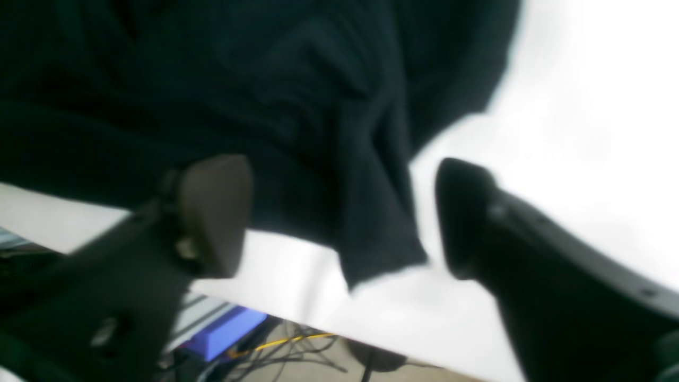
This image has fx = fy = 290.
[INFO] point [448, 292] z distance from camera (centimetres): 19
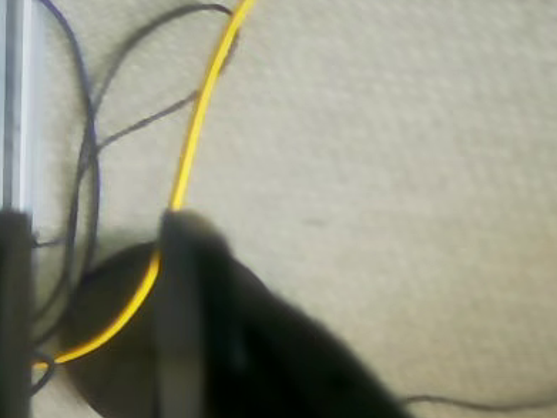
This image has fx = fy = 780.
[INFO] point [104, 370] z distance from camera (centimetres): 82
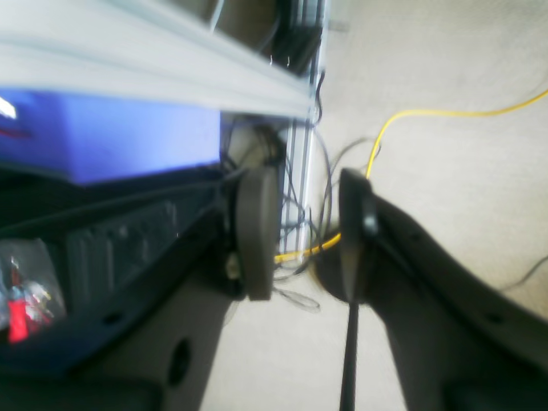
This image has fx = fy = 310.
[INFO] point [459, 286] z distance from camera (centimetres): 6
